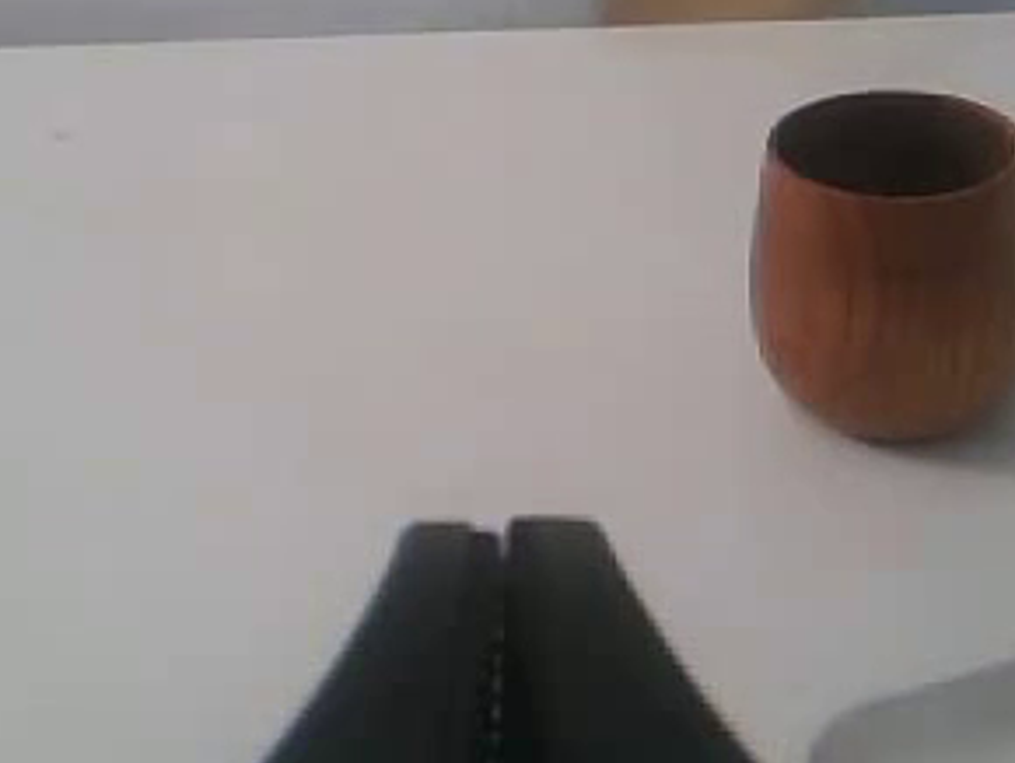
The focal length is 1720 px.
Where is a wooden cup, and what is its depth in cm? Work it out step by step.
Location: (890, 260)
Edge pixels: (894, 92), (894, 439)
Apparent span = 439 − 92 = 347 px
Real span ≈ 9.0 cm
Depth = focal length × real span / apparent span = 1720 × 9.0 / 347 = 44.6 cm
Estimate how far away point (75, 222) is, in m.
0.582
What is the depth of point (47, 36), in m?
0.752
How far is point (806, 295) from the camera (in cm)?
43.1
